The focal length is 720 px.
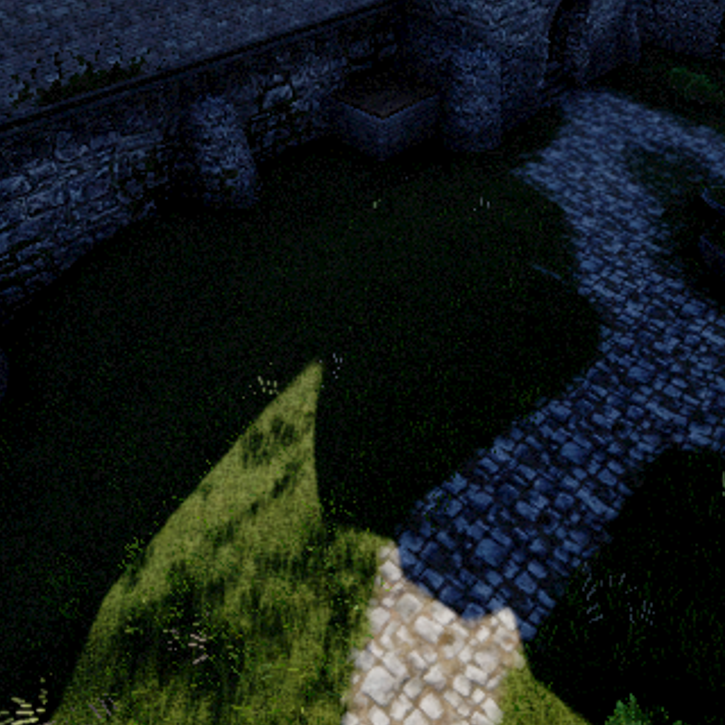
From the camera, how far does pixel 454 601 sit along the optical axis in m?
12.2

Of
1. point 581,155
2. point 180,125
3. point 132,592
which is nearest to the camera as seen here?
point 132,592

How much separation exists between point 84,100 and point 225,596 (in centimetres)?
1128

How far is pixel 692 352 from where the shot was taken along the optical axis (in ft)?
51.9

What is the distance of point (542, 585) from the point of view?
12335mm

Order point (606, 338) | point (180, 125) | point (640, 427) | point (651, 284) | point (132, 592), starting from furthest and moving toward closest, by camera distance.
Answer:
point (180, 125) → point (651, 284) → point (606, 338) → point (640, 427) → point (132, 592)

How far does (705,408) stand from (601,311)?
3.48 metres

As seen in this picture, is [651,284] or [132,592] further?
[651,284]

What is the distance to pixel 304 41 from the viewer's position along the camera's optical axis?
20.4 metres

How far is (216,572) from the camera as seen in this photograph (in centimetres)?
1332

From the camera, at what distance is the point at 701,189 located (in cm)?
2137

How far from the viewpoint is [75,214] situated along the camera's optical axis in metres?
18.5

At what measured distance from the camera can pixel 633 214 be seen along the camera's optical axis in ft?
66.3

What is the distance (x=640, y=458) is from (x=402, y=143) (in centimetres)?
1327

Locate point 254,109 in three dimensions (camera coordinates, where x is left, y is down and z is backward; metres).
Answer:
(3.12, -7.53, -20.85)

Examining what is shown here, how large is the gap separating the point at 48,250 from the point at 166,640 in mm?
10330

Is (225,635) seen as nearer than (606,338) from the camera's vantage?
Yes

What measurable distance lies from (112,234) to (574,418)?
12847mm

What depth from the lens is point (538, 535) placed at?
13.0 m

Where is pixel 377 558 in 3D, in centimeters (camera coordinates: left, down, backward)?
(-32, 321, -1287)

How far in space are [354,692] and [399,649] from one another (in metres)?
0.88

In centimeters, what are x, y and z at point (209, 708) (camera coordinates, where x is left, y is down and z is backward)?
(225, 514, -1211)
